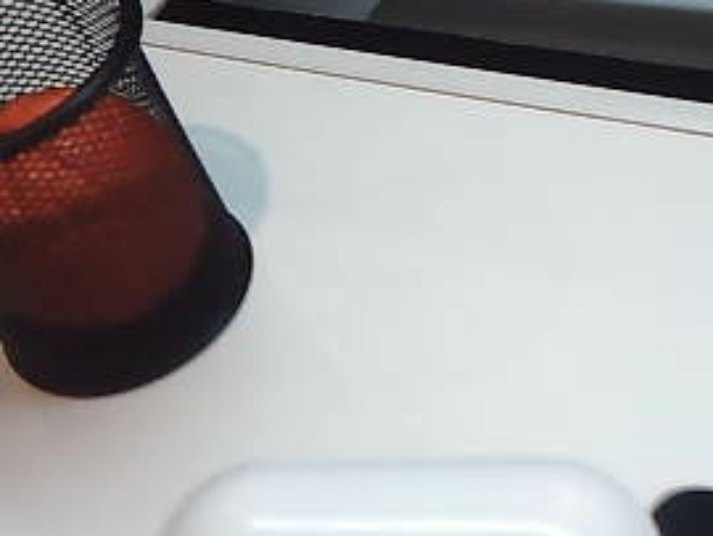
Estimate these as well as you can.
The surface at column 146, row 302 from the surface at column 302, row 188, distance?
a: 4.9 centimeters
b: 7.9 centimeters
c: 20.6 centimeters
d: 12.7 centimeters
b
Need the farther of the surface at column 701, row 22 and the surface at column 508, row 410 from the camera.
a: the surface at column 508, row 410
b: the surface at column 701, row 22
b
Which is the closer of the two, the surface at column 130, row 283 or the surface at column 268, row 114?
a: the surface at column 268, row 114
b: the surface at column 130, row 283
b
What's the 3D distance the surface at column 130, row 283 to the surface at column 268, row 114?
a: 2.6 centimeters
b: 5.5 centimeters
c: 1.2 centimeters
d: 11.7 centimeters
d
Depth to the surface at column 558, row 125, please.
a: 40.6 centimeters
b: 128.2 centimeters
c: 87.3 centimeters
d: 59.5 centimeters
a
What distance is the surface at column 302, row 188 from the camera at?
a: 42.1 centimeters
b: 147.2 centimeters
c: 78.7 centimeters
a
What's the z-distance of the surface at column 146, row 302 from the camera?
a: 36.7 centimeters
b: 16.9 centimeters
a
